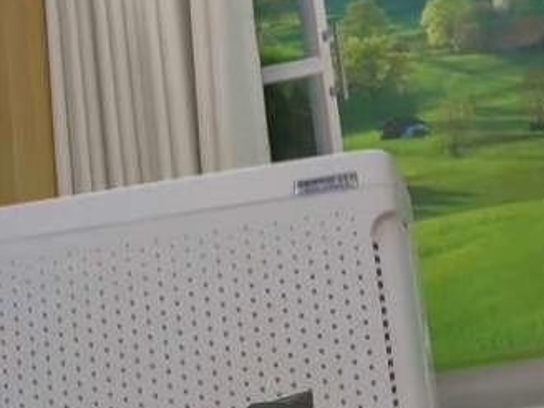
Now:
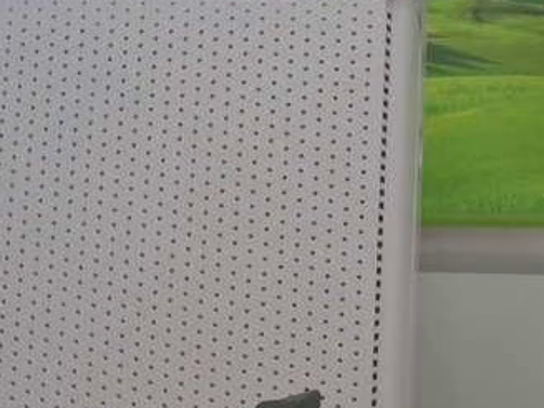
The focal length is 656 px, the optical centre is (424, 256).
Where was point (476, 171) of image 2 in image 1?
[482, 307]
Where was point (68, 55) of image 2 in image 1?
[63, 337]
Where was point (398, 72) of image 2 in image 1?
[394, 298]
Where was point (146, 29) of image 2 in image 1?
[136, 299]
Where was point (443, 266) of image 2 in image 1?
out of view
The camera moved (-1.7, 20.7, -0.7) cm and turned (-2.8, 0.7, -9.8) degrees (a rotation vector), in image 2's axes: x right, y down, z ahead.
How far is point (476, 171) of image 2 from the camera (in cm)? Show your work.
Same point in image 1: (482, 307)
Lens distortion: small
Corrected for the turn = (482, 307) rotated by (2.8, -0.7, 9.8) degrees = (467, 283)
Parallax in y = 283 - 171 = 112 px
Pixels from centre = 283 - 256 = 27 px
Depth = (focal length * move down - pixels from centre * move ahead) / parallax = (656 * 20.7 - 27 * (-0.7)) / 112 = (13579.2 - (-18.9)) / 112 = 13598.1 / 112 = 121.4 cm
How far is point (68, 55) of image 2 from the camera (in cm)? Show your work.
Same point in image 1: (63, 337)
Lens distortion: small
Corrected for the turn = (63, 337) rotated by (2.8, -0.7, 9.8) degrees = (48, 242)
Parallax in y = 242 - 55 = 187 px
Pixels from centre = 242 - 256 = -14 px
Depth = (focal length * move down - pixels from centre * move ahead) / parallax = (656 * 20.7 - (-14) * (-0.7)) / 187 = (13579.2 - 9.8) / 187 = 13569.4 / 187 = 72.6 cm
